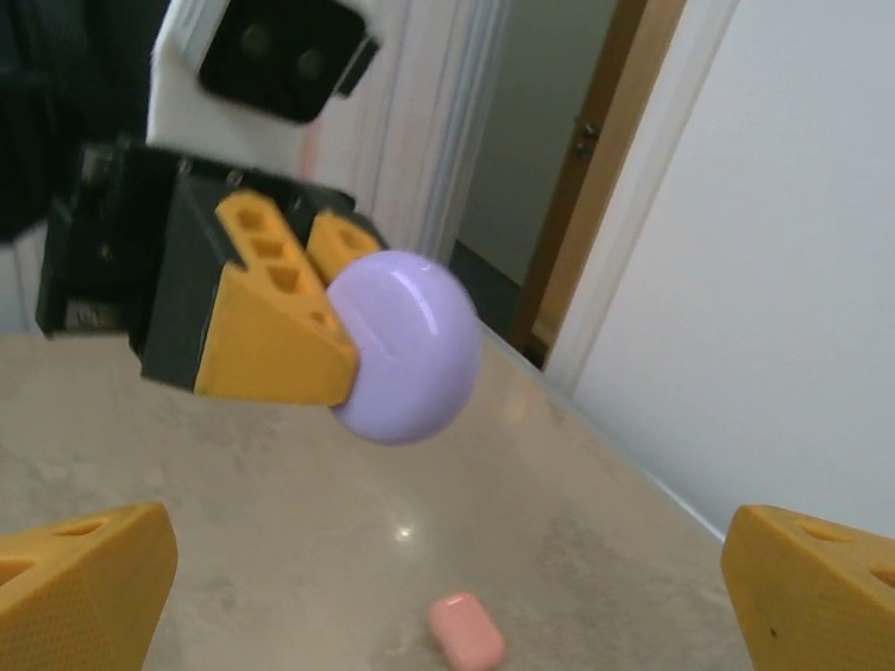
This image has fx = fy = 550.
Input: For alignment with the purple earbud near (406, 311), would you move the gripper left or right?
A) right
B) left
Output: B
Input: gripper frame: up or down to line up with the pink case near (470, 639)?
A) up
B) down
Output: B
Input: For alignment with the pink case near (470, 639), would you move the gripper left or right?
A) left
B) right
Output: B
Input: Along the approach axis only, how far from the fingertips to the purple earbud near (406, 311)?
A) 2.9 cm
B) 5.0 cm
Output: B
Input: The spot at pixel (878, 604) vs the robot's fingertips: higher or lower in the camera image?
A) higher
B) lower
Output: B
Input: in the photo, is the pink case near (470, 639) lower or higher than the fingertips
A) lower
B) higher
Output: A
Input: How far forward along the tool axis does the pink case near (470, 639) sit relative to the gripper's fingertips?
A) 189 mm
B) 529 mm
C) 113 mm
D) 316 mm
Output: A
